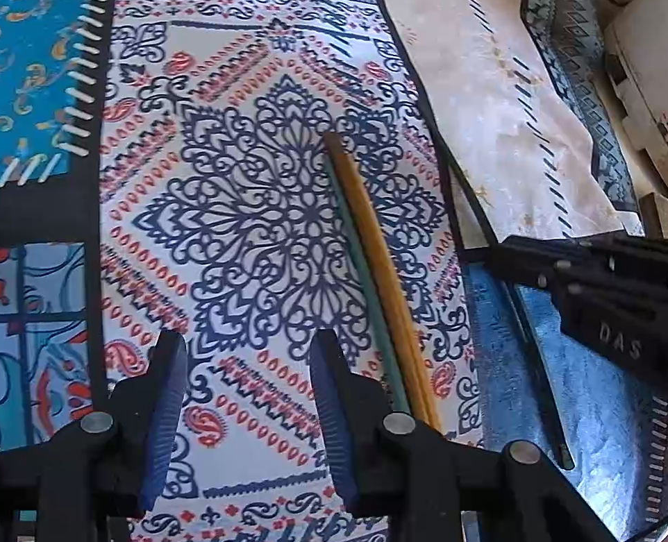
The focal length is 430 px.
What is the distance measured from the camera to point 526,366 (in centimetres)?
21.9

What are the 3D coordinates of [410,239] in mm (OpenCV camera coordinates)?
(37, -15, 206)

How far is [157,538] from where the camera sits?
0.133m

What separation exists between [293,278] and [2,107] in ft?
0.521

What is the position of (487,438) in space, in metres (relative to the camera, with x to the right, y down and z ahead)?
(0.082, 0.086, 0.199)

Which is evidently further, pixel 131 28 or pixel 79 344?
pixel 131 28

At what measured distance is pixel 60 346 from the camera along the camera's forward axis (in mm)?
136

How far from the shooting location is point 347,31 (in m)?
0.227

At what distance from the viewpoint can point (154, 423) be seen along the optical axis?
7.9cm

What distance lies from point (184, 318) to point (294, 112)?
0.367 feet

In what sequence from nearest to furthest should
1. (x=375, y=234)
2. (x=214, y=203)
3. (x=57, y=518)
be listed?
(x=57, y=518) < (x=214, y=203) < (x=375, y=234)

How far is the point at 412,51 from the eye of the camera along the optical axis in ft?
0.792

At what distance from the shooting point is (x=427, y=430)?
8.2 cm

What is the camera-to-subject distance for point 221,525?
5.68 inches

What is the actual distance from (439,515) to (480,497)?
0.018m

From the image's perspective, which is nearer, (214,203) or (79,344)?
(79,344)

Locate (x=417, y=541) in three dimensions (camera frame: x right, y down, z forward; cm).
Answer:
(1.5, 4.2, 5.6)

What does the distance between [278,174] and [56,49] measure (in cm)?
13.1

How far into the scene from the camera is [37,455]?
0.063 meters

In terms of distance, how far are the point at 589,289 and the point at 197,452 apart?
0.535 feet

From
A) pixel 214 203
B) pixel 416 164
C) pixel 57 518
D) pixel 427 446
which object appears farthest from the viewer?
pixel 416 164

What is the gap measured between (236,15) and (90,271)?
15.9cm
